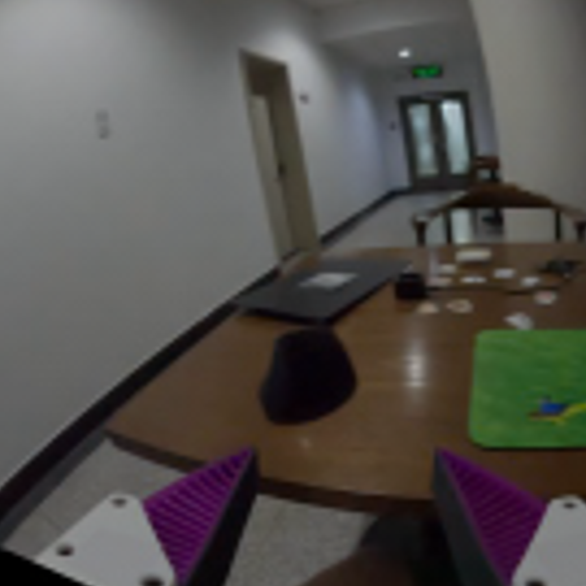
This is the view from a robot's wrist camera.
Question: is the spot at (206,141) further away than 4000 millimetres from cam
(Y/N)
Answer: N

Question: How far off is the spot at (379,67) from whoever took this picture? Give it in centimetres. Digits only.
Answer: 564.3

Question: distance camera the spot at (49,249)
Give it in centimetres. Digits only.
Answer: 149.2

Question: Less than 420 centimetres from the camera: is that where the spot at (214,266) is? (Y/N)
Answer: Y

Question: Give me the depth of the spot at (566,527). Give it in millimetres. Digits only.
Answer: 68

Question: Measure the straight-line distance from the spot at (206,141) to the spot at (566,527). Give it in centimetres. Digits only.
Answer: 272.2

